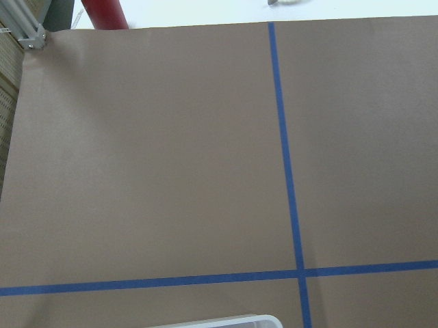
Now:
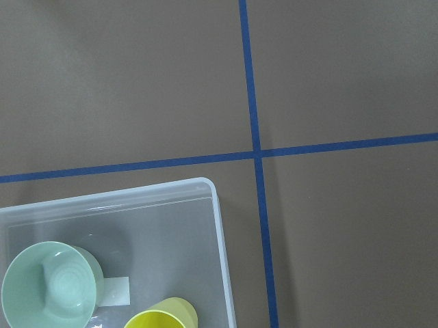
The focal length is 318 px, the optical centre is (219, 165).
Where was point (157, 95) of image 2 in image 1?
[196, 205]
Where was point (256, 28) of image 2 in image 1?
[294, 146]
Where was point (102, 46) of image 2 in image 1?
[142, 152]
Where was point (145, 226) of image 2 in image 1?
out of view
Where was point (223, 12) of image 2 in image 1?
[262, 129]
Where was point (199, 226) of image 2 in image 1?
out of view
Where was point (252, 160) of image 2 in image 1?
[296, 279]
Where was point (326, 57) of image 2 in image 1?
[361, 177]
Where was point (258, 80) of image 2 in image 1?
[298, 196]
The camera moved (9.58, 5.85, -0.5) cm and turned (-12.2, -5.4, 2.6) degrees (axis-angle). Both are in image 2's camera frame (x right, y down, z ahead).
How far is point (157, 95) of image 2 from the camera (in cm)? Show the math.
In image 1: (196, 205)
Lens distortion: small
With the camera's turn undone = (196, 205) rotated by (12.2, 5.4, -2.6) degrees = (226, 137)
Disparity in x = 226 − 157 = 69 px
Pixels from centre = 226 − 219 = 7 px
Depth = (focal length × move right − pixels from centre × move ahead) / disparity = (318 × 9.58 − 7 × (-0.5)) / 69 = (3046.44 − (-3.5)) / 69 = 3049.94 / 69 = 44.2 cm
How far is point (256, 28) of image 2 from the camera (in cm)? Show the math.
In image 1: (294, 146)
Lens distortion: small
With the camera's turn undone = (294, 146) rotated by (12.2, 5.4, -2.6) degrees = (328, 70)
Disparity in x = 328 − 256 = 72 px
Pixels from centre = 328 − 219 = 109 px
Depth = (focal length × move right − pixels from centre × move ahead) / disparity = (318 × 9.58 − 109 × (-0.5)) / 72 = (3046.44 − (-54.5)) / 72 = 3100.94 / 72 = 43.1 cm
